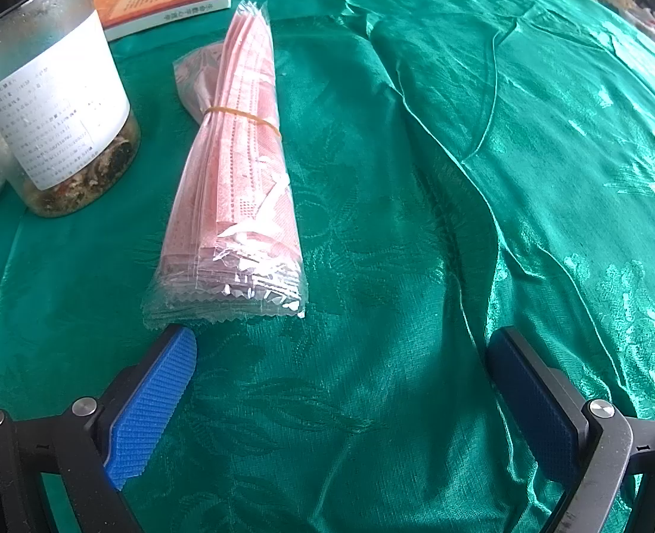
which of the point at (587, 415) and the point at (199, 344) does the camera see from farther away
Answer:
The point at (199, 344).
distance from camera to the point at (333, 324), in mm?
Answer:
About 119 mm.
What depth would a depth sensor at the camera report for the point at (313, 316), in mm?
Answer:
About 121 mm.
